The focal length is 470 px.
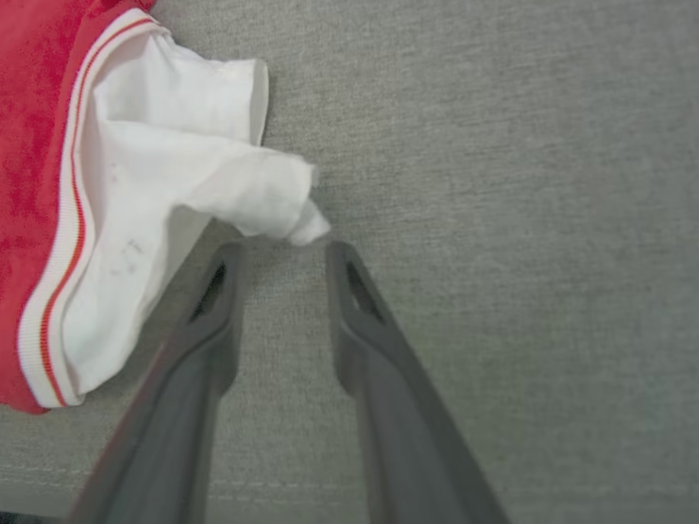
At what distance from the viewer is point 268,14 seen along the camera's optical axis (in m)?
0.167

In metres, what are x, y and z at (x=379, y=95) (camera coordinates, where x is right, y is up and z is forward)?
(0.010, 0.057, 0.158)

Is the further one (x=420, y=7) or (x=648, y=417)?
(x=420, y=7)

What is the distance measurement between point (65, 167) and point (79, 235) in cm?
2.6

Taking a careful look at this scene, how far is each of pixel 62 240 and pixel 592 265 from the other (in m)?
0.164

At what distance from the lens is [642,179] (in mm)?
147

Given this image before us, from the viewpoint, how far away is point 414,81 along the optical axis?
158 mm

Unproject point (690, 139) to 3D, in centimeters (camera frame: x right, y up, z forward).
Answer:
(10.0, 3.7, 14.7)

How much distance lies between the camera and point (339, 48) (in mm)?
162

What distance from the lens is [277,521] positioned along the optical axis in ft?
0.481

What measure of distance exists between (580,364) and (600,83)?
8.7cm

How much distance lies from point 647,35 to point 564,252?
3.02 inches

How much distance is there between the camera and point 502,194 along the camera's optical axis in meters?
0.150

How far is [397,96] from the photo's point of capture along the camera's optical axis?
0.157 m

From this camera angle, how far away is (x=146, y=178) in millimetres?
132

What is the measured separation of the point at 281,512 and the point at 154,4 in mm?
197

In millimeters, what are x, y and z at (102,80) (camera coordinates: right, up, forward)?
(-85, 63, 144)

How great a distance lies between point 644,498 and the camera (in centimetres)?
13.7

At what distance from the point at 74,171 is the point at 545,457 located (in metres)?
0.169
